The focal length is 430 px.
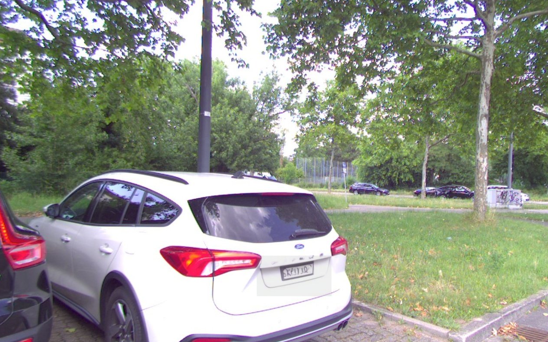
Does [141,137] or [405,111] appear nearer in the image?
[405,111]

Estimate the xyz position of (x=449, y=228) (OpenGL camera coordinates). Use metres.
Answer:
(4.78, -1.51, -11.34)

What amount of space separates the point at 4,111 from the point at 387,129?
2609cm

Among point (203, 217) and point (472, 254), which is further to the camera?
point (472, 254)

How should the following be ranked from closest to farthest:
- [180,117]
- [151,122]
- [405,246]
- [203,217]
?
1. [203,217]
2. [405,246]
3. [151,122]
4. [180,117]

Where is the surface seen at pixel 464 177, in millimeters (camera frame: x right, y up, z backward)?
(27472, -896, -59912)

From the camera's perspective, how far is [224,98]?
27723mm

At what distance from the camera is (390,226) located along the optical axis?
1159 cm

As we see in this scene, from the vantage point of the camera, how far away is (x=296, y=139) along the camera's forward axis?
46.3 meters

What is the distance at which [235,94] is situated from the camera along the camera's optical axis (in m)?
29.1

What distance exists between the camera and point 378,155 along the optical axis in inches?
2508

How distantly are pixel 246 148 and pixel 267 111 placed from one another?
8.63 ft

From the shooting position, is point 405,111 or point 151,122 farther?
point 151,122

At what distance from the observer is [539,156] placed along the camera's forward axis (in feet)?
201

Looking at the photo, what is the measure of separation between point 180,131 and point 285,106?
6691 mm

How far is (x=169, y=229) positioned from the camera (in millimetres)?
3053

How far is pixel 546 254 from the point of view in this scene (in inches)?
305

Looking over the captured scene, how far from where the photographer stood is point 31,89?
14252 mm

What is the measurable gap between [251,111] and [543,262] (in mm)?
23317

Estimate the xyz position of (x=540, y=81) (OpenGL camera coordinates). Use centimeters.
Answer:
(1195, 386, -1852)

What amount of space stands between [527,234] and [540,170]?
7047 cm

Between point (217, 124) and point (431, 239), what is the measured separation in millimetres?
18880

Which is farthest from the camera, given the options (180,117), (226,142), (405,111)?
(180,117)
